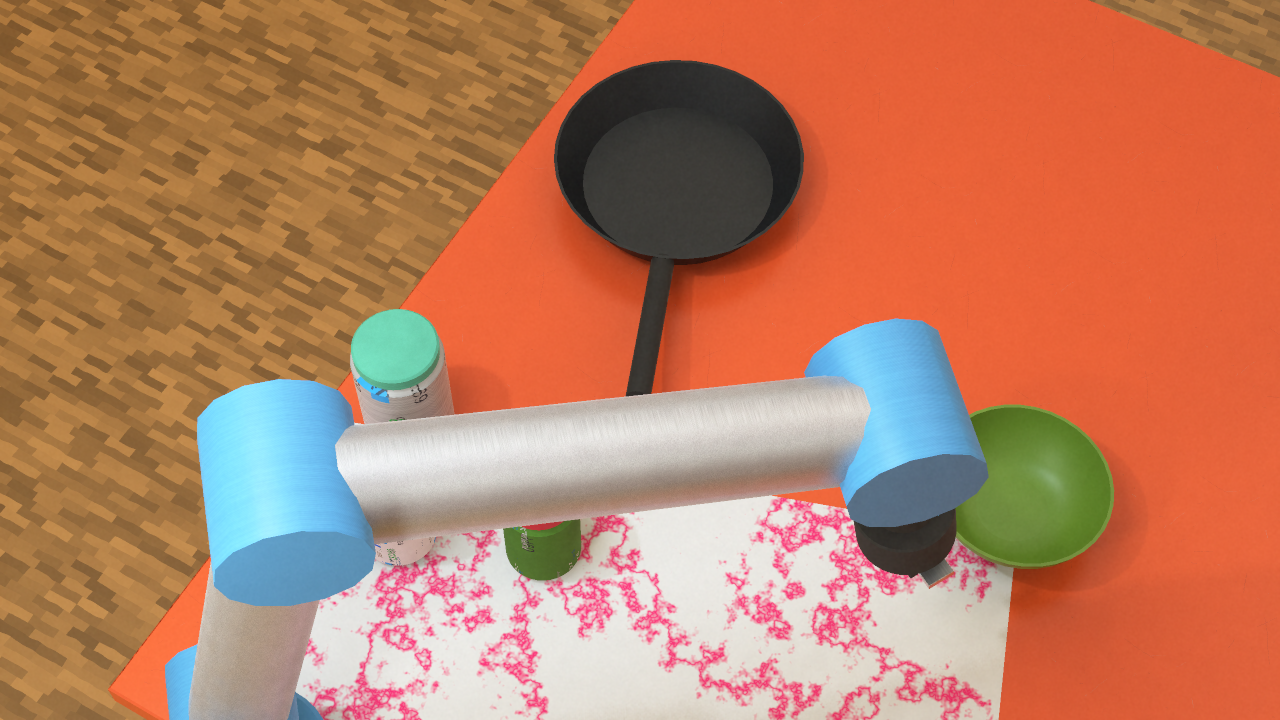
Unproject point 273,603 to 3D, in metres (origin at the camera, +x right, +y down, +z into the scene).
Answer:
(-0.225, 0.150, 1.143)

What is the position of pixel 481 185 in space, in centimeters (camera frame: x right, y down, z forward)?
(-25.3, -27.9, 297.7)

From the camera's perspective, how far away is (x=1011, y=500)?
1639mm

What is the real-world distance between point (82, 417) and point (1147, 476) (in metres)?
1.680

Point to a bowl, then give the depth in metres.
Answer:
[1035,489], 1.645 metres

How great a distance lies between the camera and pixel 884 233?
1.794 m

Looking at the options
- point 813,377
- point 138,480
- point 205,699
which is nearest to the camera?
point 813,377

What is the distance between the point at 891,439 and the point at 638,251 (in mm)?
581

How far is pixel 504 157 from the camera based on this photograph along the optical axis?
3.007 m

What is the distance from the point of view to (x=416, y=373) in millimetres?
1553

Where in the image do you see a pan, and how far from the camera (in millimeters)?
[676, 173], 1825 millimeters

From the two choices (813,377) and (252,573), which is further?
(813,377)

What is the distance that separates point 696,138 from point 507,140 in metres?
1.216

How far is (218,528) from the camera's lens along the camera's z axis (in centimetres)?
109.5

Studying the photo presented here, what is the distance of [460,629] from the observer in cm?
157.7

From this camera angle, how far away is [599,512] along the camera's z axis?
117.6 cm

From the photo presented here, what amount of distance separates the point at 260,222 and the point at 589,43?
0.634m

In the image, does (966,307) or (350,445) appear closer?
(350,445)

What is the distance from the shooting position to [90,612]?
2.588 m
